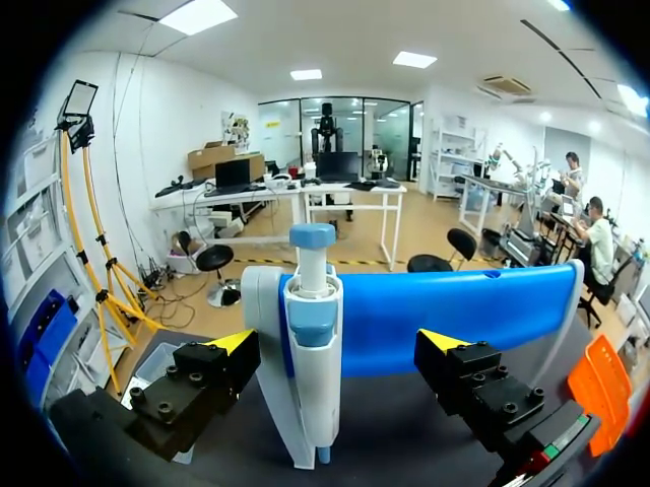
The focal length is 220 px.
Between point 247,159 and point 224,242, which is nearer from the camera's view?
point 247,159

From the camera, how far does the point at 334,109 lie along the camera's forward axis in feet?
14.834

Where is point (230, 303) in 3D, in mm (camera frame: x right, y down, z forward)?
(-828, 391, 1517)

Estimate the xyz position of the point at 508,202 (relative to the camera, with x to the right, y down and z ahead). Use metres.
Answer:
(4.192, -1.259, 3.899)

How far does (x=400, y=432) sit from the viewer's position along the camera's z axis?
8.73 inches

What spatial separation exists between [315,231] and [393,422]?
317mm

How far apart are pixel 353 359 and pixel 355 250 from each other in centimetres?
213.4

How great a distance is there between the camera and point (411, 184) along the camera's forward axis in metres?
5.046

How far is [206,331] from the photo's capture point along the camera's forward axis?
127.4 centimetres

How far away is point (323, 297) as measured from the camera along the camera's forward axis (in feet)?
0.274

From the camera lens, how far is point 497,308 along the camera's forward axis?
11.2 cm

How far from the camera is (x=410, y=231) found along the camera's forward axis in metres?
2.615

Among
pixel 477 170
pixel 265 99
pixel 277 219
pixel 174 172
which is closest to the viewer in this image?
pixel 174 172

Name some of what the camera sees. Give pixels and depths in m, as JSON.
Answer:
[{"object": "blue-topped stand", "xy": [456, 316], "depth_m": 0.113}]

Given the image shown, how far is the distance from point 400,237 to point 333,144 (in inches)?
60.66

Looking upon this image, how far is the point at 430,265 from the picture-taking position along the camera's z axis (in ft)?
4.207

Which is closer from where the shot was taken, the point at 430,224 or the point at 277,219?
the point at 430,224

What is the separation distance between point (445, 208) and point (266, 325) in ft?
13.120
